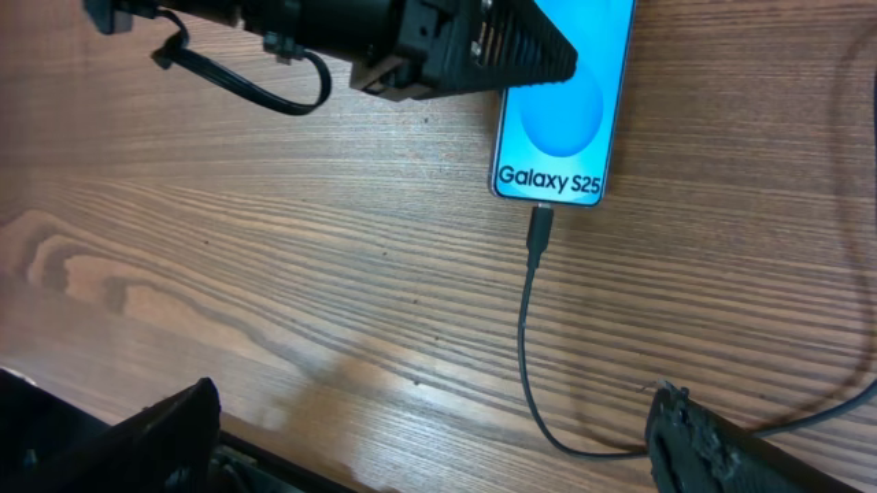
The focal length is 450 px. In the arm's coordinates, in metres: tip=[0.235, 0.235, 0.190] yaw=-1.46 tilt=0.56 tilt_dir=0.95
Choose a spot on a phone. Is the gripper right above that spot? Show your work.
Phone: pixel (552, 152)
Spot straight below the gripper: (573, 284)
Error right in the picture ≈ -0.007 m
Error up in the picture ≈ 0.076 m
Picture right, in the arm's axes = (cos(yaw), sin(yaw)) = (cos(-1.46), sin(-1.46)) = (0.111, -0.994)
Picture up, in the arm's axes = (-sin(yaw), cos(yaw)) = (0.994, 0.111)
Move = error right · picture right + error up · picture up = -0.007 · (0.111, -0.994) + 0.076 · (0.994, 0.111) = (0.075, 0.015) m
Target = tip + move = (0.235, 0.235) + (0.075, 0.015) = (0.310, 0.250) m
Distance to move = √(0.075² + 0.015²) = 0.076 m
Lined up (within 0.02 m)? 0.076 ≥ 0.02, so no
